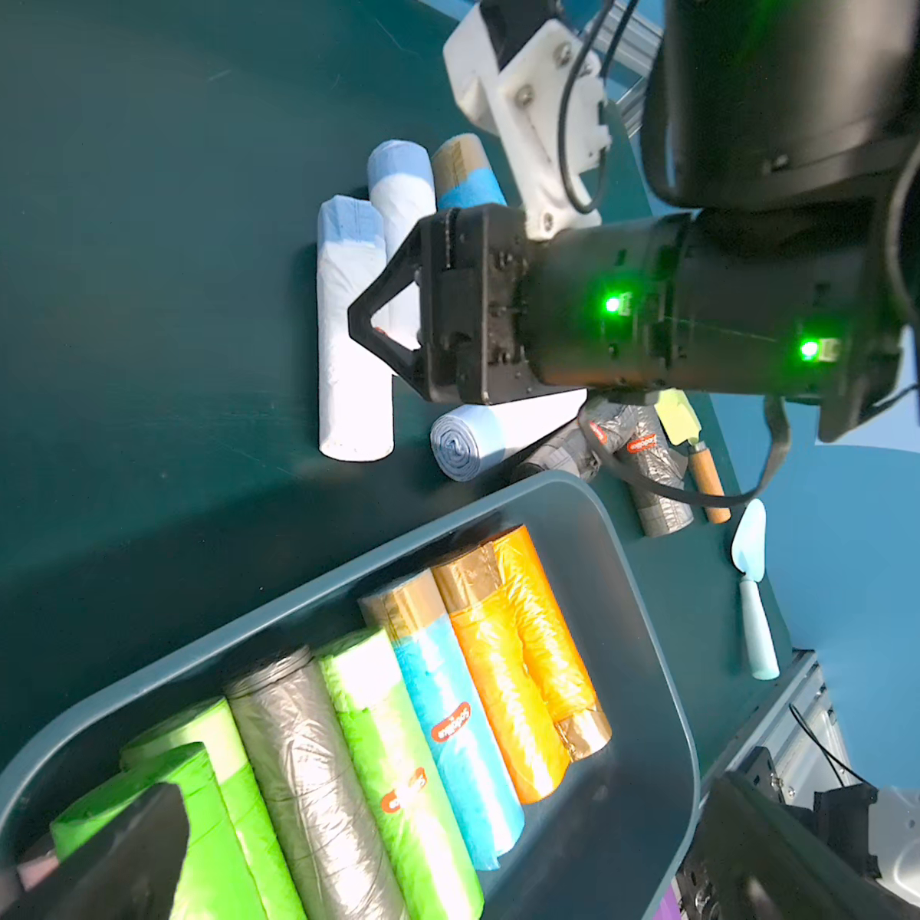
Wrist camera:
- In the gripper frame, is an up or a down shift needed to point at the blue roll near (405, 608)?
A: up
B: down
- B
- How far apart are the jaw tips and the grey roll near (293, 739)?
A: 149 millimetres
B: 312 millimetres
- A
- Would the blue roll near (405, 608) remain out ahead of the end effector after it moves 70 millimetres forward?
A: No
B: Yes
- B
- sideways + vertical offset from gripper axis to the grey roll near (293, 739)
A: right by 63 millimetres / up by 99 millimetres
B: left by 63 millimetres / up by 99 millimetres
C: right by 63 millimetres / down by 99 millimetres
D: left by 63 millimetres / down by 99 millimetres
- D
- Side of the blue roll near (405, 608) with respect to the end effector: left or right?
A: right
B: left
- B
